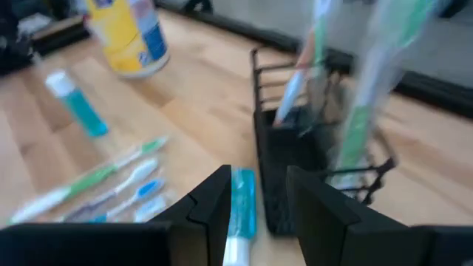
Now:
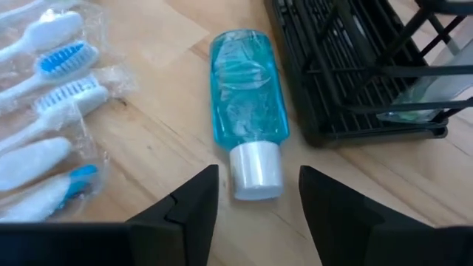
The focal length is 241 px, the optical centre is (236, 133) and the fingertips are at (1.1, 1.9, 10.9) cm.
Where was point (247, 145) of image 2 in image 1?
[231, 239]
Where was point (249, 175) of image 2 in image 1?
[229, 257]
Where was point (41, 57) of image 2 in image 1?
[139, 188]
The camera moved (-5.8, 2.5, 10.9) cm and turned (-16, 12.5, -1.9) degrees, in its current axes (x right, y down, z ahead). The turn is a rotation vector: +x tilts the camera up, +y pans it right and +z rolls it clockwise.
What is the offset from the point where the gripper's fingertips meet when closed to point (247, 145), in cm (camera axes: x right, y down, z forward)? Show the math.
Match in image 1: (231, 239)
Lens distortion: small
Without the rotation = (231, 239) rotated by (16, -12.5, 1.9) degrees = (177, 166)
Parallax in x = 177 - 247 = -70 px
Pixels from centre = 177 - 236 = -59 px
Depth = (focal length × move right - pixels from centre × move ahead) / parallax = (241 × (-5.8) - (-59) × 10.9) / (-70) = (-1397.8 - (-643.1)) / (-70) = -754.7 / (-70) = 10.8 cm
Right of the camera = (x - centre x) × depth / focal length = (247 - 236) × 10.8 / 241 = 0.5 cm
Down from the camera = (y - centre y) × depth / focal length = (145 - 133) × 10.8 / 241 = 0.5 cm
Offset = (right, down, depth) - fingertips = (0.5, 0.5, 10.8) - (1.1, 1.9, 10.9) = (-0.6, -1.4, -0.1) cm
If I closed now, would that point be between the fingertips? maybe
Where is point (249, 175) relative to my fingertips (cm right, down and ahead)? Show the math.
Match in image 1: (229, 257)
Lens distortion: small
Without the rotation = (229, 257) rotated by (16, -12.5, 1.9) degrees = (175, 182)
Parallax in x = 175 - 249 = -74 px
Pixels from centre = 175 - 236 = -61 px
Depth = (focal length × move right - pixels from centre × move ahead) / parallax = (241 × (-5.8) - (-61) × 10.9) / (-74) = (-1397.8 - (-664.9)) / (-74) = -732.9 / (-74) = 9.9 cm
Right of the camera = (x - centre x) × depth / focal length = (249 - 236) × 9.9 / 241 = 0.5 cm
Down from the camera = (y - centre y) × depth / focal length = (175 - 133) × 9.9 / 241 = 1.7 cm
Offset = (right, down, depth) - fingertips = (0.5, 1.7, 9.9) - (1.1, 1.9, 10.9) = (-0.6, -0.2, -1.0) cm
If I closed now, would that point be between the fingertips? yes
